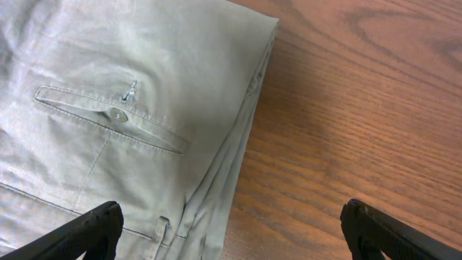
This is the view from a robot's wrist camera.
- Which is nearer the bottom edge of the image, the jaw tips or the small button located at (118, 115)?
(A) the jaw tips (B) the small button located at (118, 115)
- (A)
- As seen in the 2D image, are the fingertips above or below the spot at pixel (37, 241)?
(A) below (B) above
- (B)
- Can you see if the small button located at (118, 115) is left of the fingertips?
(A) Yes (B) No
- (A)
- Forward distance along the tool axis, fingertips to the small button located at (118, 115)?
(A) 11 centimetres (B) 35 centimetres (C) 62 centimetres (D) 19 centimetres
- (A)
